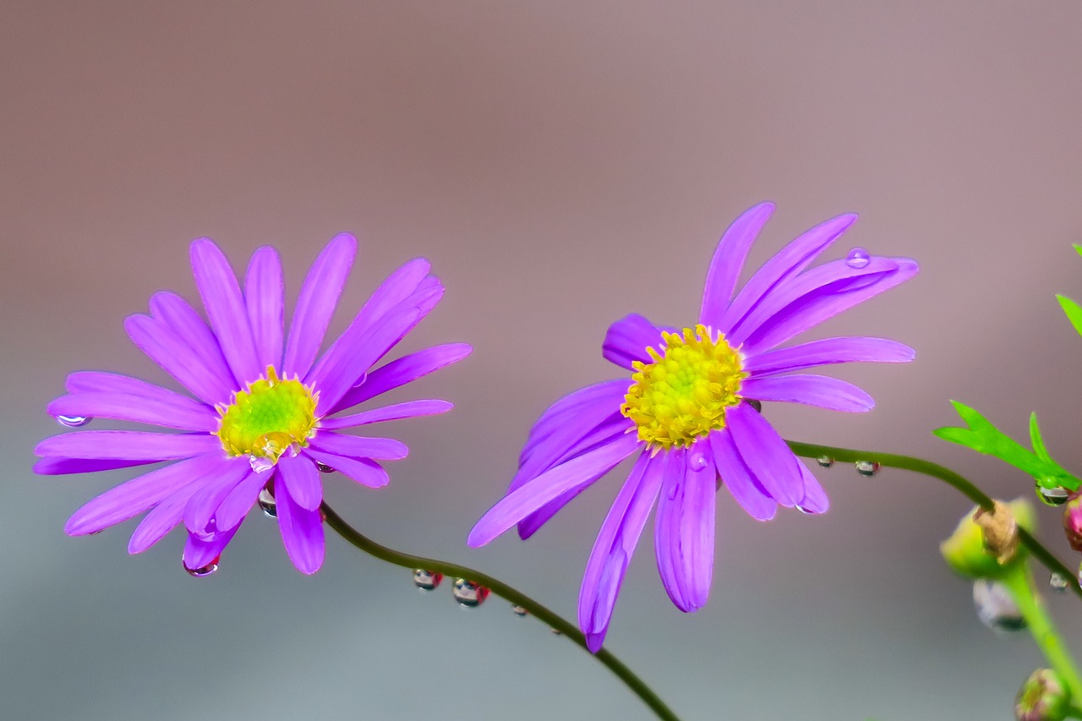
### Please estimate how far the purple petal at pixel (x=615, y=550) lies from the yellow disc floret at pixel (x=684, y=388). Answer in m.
0.013 m.

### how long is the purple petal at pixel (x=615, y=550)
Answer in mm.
12 mm.

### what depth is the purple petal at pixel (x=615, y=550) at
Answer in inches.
3.4 in.

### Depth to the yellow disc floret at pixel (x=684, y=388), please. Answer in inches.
3.7 in.

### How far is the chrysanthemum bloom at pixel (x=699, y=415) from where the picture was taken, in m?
0.093 m.

